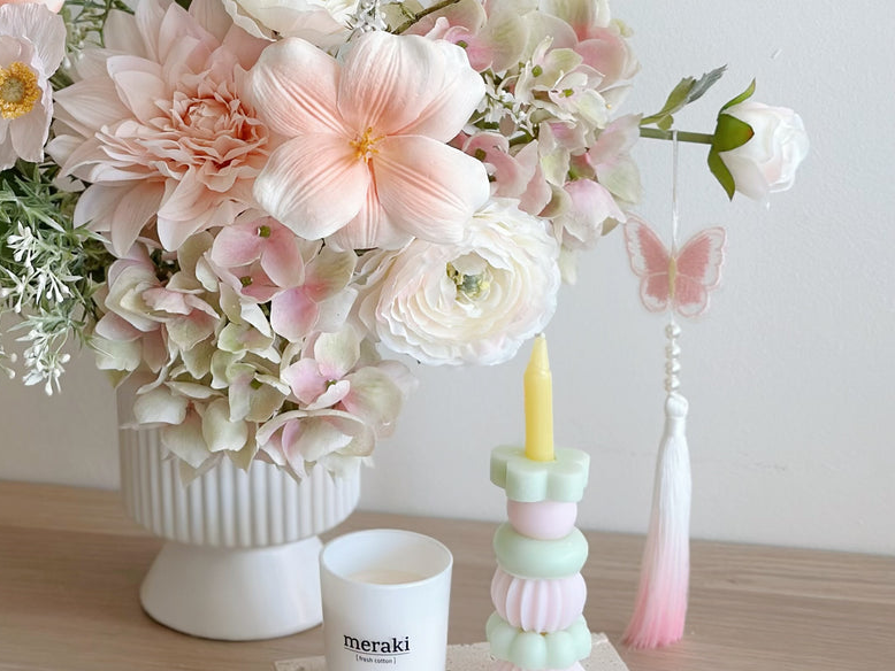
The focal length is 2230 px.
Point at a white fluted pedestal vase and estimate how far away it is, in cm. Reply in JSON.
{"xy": [231, 540], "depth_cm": 104.0}
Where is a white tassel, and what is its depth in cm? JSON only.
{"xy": [667, 525], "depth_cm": 104.8}
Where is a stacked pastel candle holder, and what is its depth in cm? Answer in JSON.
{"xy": [537, 577], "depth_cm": 96.2}
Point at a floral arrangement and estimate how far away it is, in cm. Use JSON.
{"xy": [199, 77], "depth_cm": 94.5}
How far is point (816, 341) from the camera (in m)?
1.141
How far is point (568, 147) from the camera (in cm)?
96.5
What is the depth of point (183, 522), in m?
1.040
